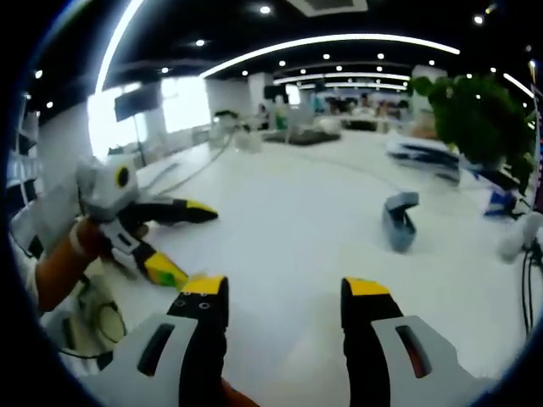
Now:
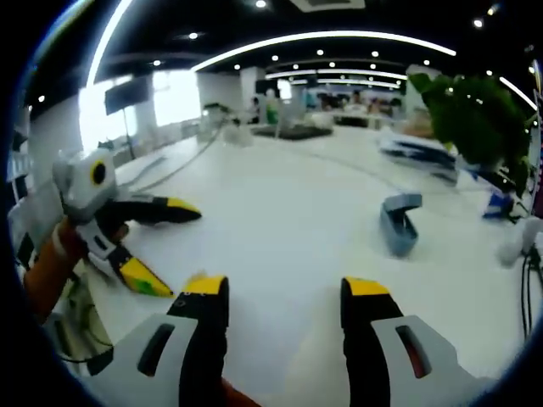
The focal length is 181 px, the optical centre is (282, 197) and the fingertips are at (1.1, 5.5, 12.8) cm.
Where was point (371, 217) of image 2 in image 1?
[374, 217]
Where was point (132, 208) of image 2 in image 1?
[153, 209]
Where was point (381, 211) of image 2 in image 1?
[383, 211]
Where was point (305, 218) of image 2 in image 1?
[313, 218]
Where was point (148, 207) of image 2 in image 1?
[168, 208]
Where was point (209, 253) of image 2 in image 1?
[223, 252]
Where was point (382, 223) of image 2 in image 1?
[384, 222]
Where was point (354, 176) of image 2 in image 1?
[360, 179]
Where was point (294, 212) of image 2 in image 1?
[303, 212]
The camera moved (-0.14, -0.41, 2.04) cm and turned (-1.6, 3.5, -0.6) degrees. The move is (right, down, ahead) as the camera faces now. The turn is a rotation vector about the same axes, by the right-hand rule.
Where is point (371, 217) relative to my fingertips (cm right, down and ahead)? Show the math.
Match in image 1: (374, 217)
Lens distortion: too large to triangulate
Depth ≈ 20.1 cm
Right of the camera ≈ 10.8 cm
Down from the camera ≈ 2.4 cm
Offset = (right, down, depth) - fingertips = (10.8, 2.4, 20.1) - (1.1, 5.5, 12.8) = (9.7, -3.1, 7.3) cm
Would the fingertips close on that exact spot? no
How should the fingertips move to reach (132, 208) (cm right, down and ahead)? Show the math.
Match in image 1: (153, 209)
Lens distortion: too large to triangulate
Depth ≈ 17.0 cm
Right of the camera ≈ -19.1 cm
Down from the camera ≈ 1.4 cm
Offset = (right, down, depth) - fingertips = (-19.1, 1.4, 17.0) - (1.1, 5.5, 12.8) = (-20.2, -4.1, 4.2) cm
Would the fingertips close on that exact spot? no
